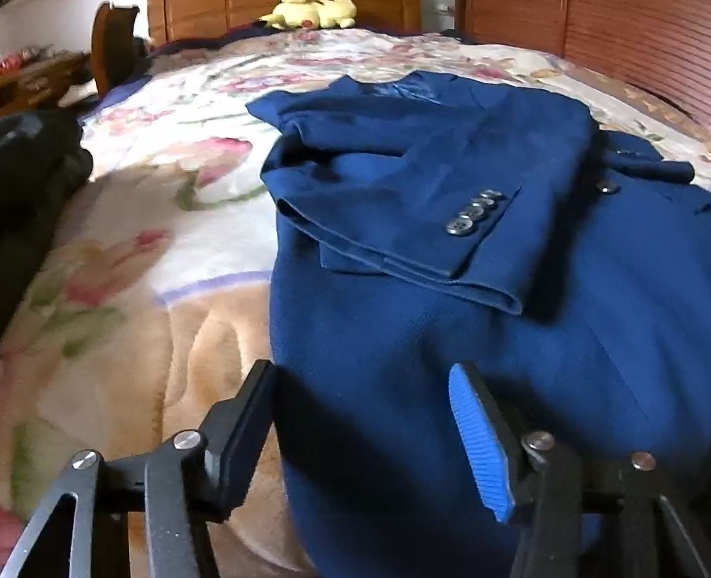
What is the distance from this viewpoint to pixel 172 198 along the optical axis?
278 mm

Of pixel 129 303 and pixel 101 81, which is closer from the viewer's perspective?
pixel 129 303

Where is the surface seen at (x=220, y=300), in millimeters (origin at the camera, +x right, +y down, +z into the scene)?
(-59, 5, 154)

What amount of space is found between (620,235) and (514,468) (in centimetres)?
17.2

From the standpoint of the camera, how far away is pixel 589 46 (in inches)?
32.91

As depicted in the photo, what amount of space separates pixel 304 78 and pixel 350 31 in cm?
98.8

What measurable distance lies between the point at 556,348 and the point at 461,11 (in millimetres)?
1887

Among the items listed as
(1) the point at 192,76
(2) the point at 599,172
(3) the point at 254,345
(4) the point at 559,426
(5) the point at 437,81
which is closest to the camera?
(4) the point at 559,426

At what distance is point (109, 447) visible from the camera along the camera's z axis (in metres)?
0.103

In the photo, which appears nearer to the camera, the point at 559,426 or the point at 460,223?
the point at 559,426

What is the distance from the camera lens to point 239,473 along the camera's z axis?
0.235 feet

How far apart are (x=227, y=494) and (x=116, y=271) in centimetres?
18.1

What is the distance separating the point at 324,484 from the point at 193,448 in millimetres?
44

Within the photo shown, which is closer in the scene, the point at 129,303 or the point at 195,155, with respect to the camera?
the point at 129,303

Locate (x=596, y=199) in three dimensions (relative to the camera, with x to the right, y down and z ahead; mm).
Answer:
(159, -58, 202)

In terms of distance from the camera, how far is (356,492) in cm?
9.5

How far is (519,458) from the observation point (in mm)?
68

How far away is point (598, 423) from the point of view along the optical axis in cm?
10.4

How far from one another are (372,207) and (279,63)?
94.9 centimetres

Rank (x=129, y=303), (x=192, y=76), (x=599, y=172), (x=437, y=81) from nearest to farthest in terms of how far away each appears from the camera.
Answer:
(x=129, y=303) → (x=599, y=172) → (x=437, y=81) → (x=192, y=76)

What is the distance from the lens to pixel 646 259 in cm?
15.3

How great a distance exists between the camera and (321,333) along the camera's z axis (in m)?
0.129

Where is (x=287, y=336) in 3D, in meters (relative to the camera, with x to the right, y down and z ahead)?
(-0.023, 0.017, 0.127)
